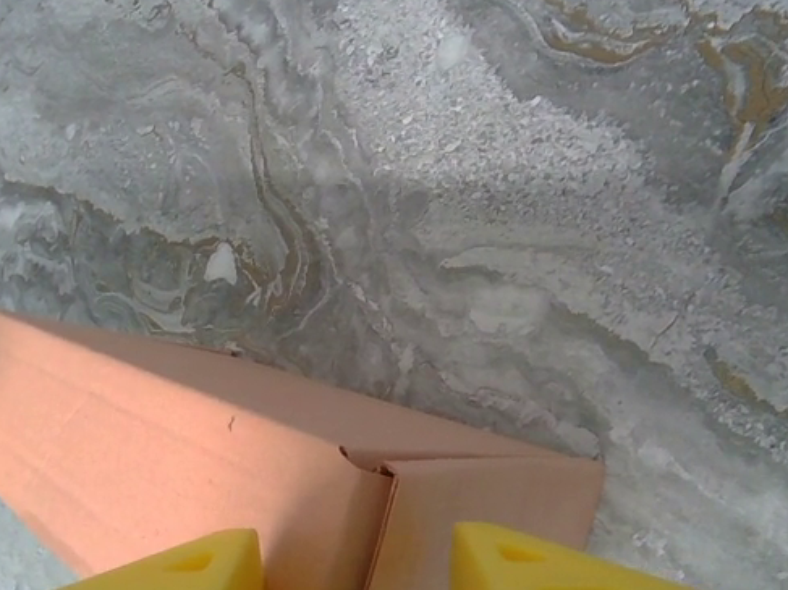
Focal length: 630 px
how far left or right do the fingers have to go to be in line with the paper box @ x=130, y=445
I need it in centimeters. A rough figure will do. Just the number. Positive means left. 4
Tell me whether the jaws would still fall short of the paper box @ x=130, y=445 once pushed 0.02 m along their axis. yes
